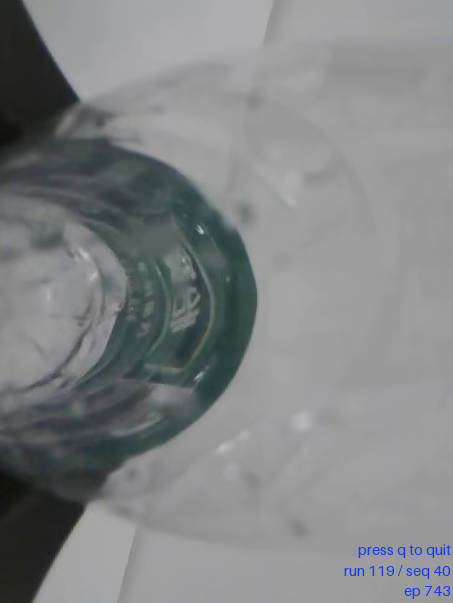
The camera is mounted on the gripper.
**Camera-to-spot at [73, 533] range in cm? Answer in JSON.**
{"estimate_cm": 41.6}

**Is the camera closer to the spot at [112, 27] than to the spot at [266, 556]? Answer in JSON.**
{"estimate": true}

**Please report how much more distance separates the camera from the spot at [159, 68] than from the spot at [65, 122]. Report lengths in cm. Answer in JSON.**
{"estimate_cm": 32.2}

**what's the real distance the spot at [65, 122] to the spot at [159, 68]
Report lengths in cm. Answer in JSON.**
{"estimate_cm": 36.5}

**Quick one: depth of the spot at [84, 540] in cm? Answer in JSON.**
{"estimate_cm": 43.1}

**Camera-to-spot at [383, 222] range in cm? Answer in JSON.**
{"estimate_cm": 35.8}

